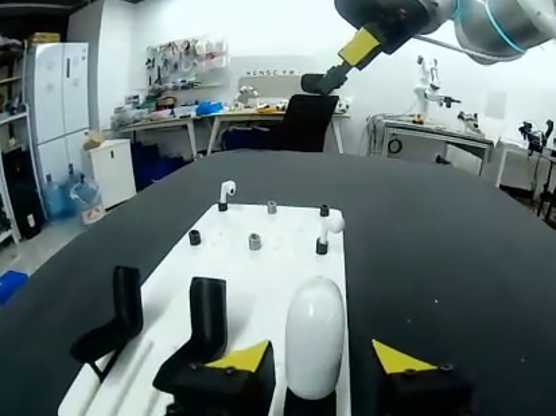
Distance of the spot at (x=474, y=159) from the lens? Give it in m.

2.427 metres.

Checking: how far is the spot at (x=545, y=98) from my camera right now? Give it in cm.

205.9 centimetres.

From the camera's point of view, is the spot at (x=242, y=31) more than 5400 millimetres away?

No.

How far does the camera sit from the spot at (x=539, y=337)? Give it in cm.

12.9 centimetres.

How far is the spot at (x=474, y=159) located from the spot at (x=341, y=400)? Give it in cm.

312.0 centimetres.

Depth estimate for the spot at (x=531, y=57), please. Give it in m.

1.964 metres.

